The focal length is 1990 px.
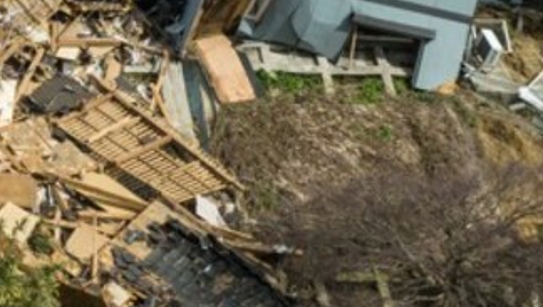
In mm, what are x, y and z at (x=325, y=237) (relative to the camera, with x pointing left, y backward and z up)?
(-609, -22428, -939)

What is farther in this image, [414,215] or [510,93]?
[510,93]

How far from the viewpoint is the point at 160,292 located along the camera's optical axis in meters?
21.7

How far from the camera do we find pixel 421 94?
1055 inches

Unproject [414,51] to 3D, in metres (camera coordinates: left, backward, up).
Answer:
(-1.94, -27.20, 1.39)

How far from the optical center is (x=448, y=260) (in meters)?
22.2

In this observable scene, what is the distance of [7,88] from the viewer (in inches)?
956

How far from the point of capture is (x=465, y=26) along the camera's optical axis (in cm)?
2714

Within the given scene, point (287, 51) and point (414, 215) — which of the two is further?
point (287, 51)

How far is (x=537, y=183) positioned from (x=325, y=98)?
11.8ft

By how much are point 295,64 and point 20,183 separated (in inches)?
211

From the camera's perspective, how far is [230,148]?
2474 centimetres

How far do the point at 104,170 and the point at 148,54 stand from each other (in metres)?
2.63

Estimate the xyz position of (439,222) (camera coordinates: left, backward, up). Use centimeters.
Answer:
(-187, -2228, -76)

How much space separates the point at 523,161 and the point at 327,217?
4120 mm

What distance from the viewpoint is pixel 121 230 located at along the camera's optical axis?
22.5 metres

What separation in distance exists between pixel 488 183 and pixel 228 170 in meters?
3.24

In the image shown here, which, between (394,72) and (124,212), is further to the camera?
(394,72)

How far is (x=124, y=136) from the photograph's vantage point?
24.2 m

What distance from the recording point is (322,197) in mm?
23094

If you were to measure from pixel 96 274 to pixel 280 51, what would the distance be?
242 inches
